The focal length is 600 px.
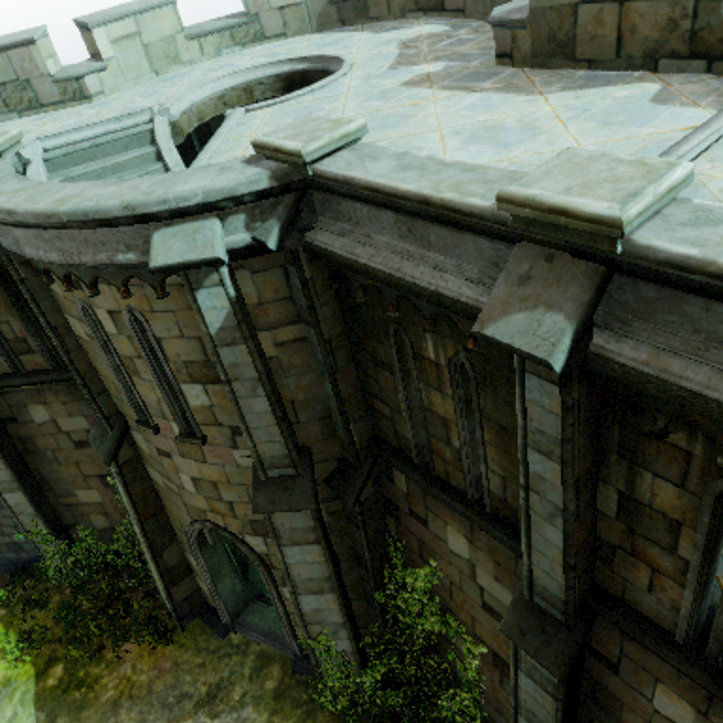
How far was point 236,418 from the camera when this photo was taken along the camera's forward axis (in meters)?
9.18

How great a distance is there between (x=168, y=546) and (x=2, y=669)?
17.3ft

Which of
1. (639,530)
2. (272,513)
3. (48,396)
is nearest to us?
(639,530)

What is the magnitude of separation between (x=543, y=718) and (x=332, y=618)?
3.93 m

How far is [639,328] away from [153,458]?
9119 mm

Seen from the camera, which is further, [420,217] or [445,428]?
[445,428]

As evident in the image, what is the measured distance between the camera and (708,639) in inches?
247

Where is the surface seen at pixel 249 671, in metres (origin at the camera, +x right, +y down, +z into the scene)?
(-2.42, 6.57, 13.15)

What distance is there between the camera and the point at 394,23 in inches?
499

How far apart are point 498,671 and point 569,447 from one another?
6171mm

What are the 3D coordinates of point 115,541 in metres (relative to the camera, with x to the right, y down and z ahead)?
(-6.16, 4.45, 15.09)

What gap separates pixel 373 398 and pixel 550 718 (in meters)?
4.64

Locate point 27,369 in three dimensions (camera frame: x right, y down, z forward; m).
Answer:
(-7.21, 0.16, 12.75)

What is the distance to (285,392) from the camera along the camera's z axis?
28.7 ft

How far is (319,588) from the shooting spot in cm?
1046

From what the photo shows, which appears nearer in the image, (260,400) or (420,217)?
(420,217)

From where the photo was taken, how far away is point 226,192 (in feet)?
21.1

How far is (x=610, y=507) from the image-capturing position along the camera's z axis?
19.7 feet

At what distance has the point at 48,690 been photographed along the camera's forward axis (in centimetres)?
1347

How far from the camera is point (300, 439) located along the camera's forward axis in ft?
30.7

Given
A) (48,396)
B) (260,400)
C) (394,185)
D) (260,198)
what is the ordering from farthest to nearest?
(48,396) > (260,400) > (260,198) > (394,185)

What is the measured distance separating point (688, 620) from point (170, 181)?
7.05m

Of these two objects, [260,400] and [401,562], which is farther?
[401,562]
